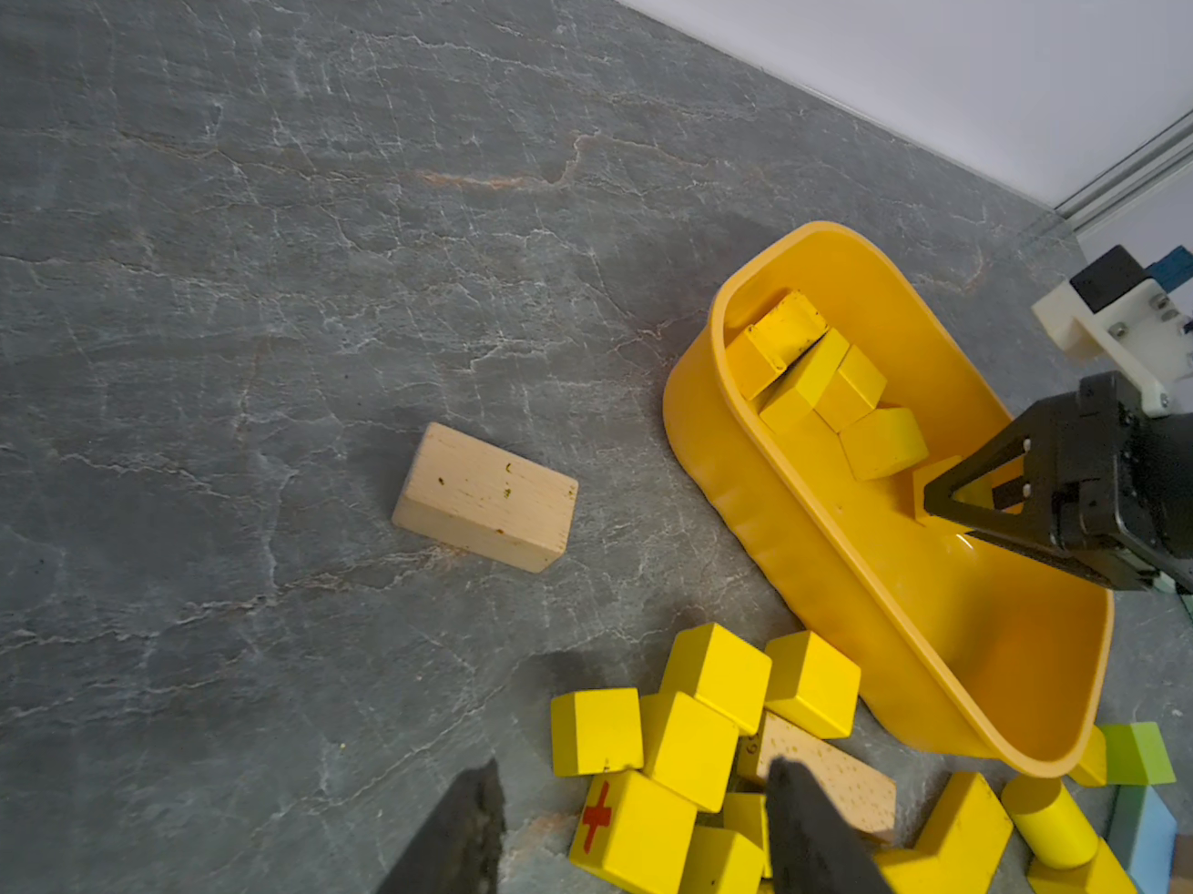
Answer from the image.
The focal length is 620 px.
range to the yellow building block at (632, 836) = 7.9 in
width of the yellow building block at (632, 836) = 1.5 in
